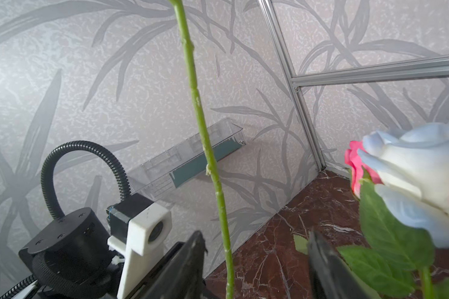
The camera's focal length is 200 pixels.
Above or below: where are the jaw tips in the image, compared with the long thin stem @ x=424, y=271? In the image, the jaw tips are above the long thin stem @ x=424, y=271.
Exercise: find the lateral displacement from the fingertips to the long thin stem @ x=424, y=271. The arm's lateral step to align the jaws with the long thin stem @ x=424, y=271 is 4.7 inches right.
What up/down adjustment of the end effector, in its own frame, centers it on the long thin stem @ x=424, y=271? The TCP, moving up or down in the tool frame to center on the long thin stem @ x=424, y=271, needs to go 2.3 inches down.
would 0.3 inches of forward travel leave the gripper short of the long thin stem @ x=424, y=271 yes
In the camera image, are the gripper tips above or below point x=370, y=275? In the camera image, the gripper tips are above point x=370, y=275.
